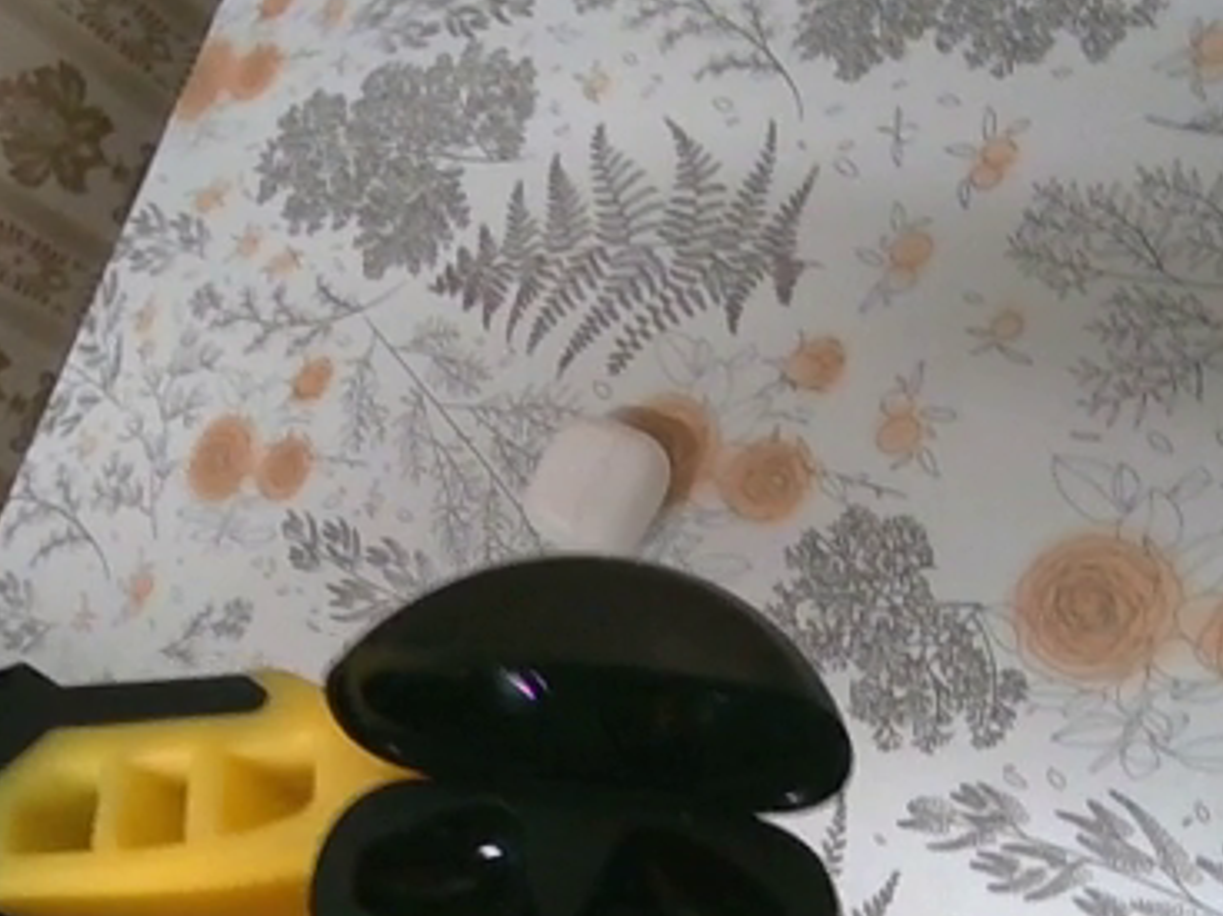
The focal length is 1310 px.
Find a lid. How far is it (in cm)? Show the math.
Location: (561, 667)
Endpoints: (346, 655), (831, 698)
Size in the image = √((831 - 346)² + (698 - 655)²) = 487 px
Physical size ≈ 4.2 cm
Distance from the camera = focal length × physical size / size in the image = 1310 × 4.2 / 487 = 11.3 cm
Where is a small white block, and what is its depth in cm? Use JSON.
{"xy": [598, 484], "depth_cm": 41.9}
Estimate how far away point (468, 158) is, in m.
0.524
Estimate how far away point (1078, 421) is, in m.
0.358
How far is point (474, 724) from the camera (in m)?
0.117
